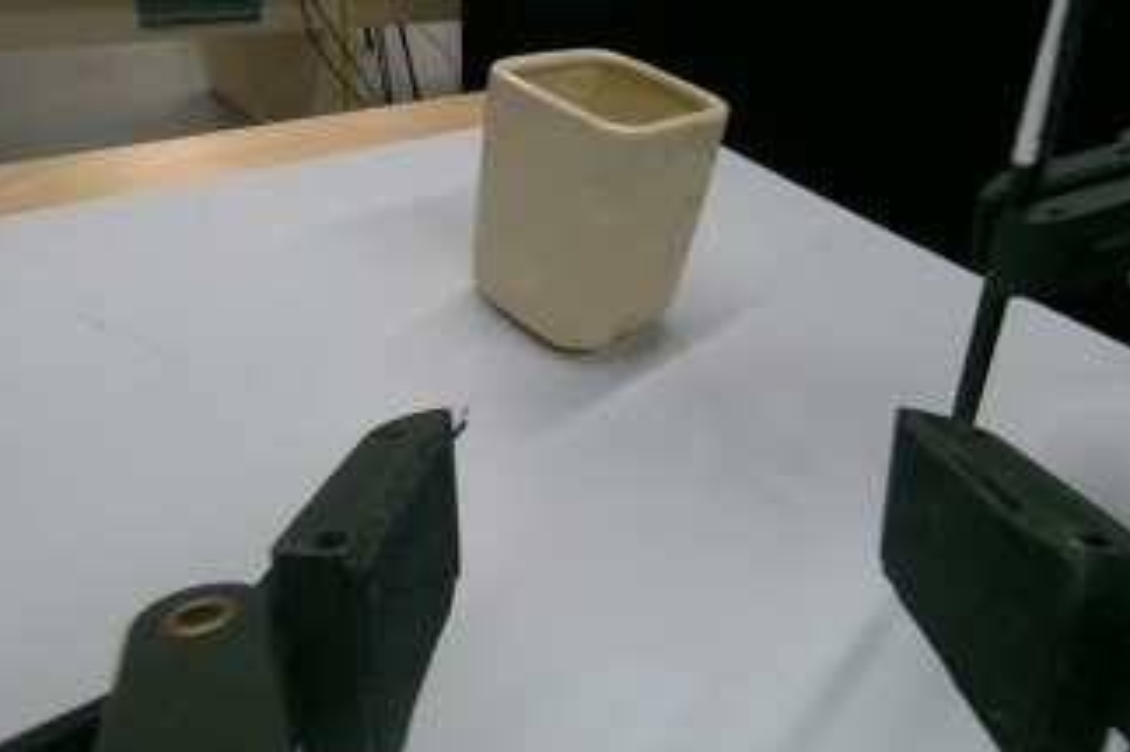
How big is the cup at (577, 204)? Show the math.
Physical span ≈ 13.3 cm
Edge pixels: (542, 336), (619, 53)
Span in pixels = sqrt((619 - 542)^2 + (336 - 53)^2) = 293 px
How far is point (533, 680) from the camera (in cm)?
22.6
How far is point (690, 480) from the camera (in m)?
0.302
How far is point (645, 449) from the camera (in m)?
0.311
